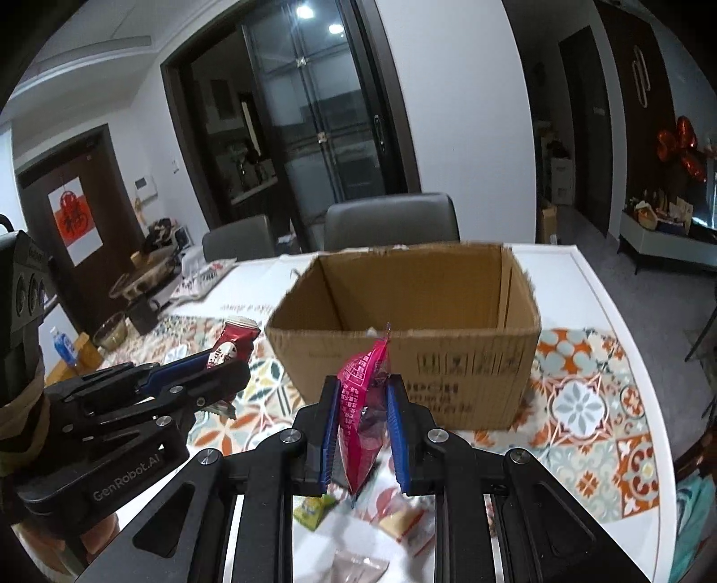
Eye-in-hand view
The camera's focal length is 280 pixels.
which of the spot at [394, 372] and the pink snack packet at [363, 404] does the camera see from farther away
the spot at [394, 372]
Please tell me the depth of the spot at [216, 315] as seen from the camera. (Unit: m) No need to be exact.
0.61 m, roughly.
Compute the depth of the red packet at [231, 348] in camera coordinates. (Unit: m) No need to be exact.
0.14 m, roughly.
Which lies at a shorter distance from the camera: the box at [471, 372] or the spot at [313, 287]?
The nearer one is the box at [471, 372].
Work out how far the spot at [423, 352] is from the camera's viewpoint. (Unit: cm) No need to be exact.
Roughly 20 cm from the viewpoint.
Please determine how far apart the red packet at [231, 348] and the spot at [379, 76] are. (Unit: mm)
1444 mm
